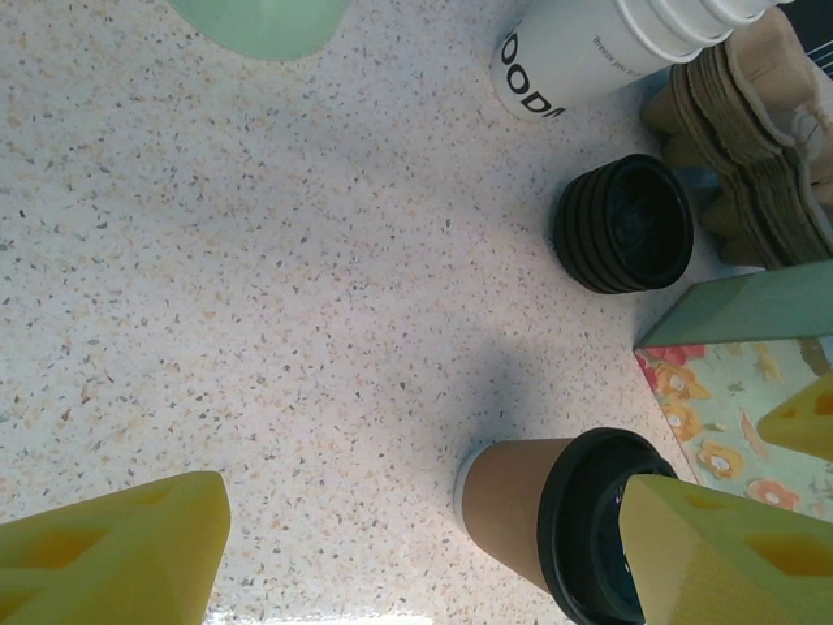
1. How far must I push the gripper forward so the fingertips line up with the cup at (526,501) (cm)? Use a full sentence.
The remaining forward travel before the fingers are even with the cup at (526,501) is 10 cm.
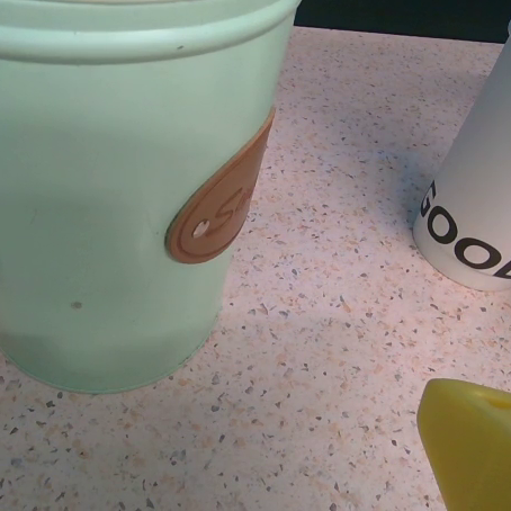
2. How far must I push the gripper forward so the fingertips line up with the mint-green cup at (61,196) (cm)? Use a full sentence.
The remaining forward travel before the fingers are even with the mint-green cup at (61,196) is 2 cm.
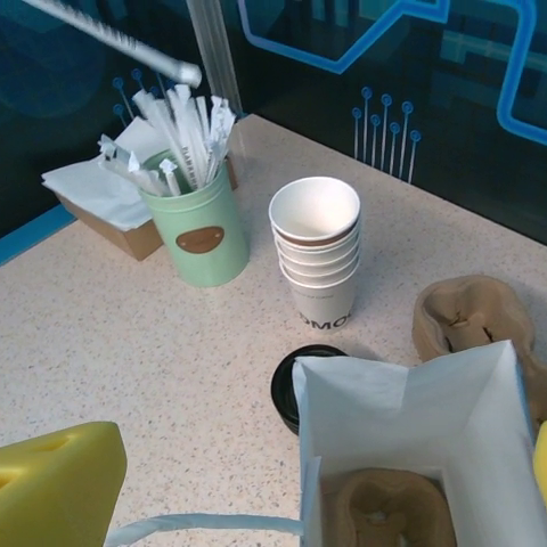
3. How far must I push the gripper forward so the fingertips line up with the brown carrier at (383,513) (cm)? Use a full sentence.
The remaining forward travel before the fingers are even with the brown carrier at (383,513) is 20 cm.
